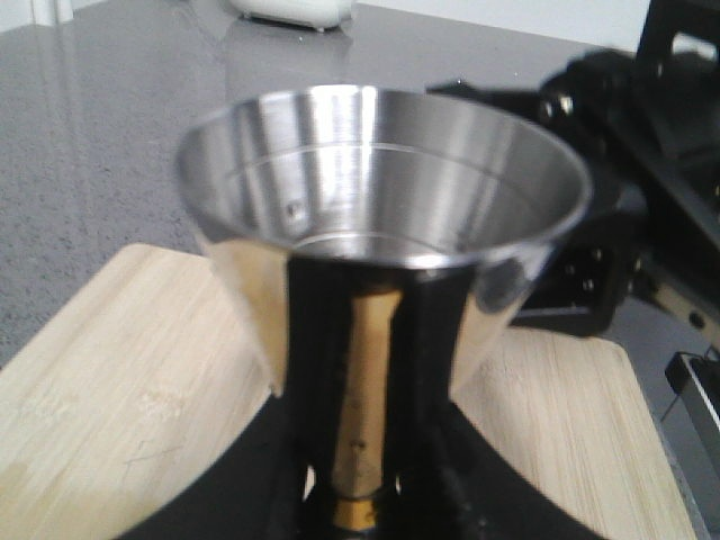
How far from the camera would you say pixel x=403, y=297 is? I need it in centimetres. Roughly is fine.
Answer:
Roughly 6 centimetres
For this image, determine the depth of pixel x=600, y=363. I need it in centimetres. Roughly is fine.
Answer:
Roughly 29 centimetres
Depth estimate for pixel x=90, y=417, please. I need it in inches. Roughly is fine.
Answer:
Roughly 8 inches
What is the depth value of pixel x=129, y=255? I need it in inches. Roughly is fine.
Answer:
Roughly 12 inches
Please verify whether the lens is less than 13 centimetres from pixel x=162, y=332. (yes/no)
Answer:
No
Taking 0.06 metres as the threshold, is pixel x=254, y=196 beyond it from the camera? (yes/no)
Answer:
Yes
